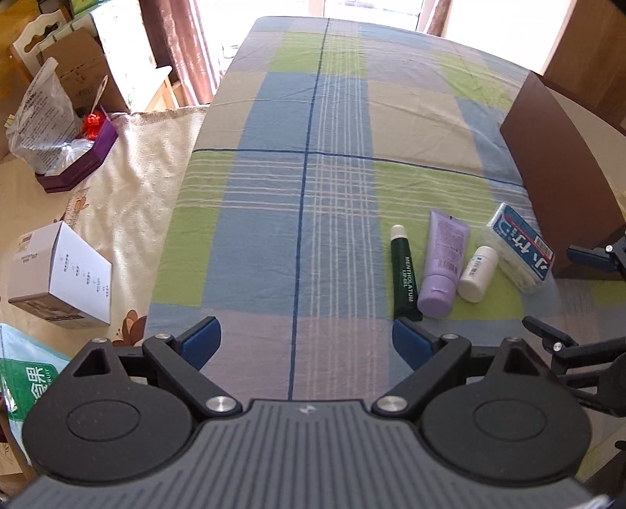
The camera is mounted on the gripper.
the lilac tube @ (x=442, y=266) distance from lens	0.21 metres.
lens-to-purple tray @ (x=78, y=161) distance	0.59 metres.
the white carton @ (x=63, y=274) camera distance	0.35 metres.
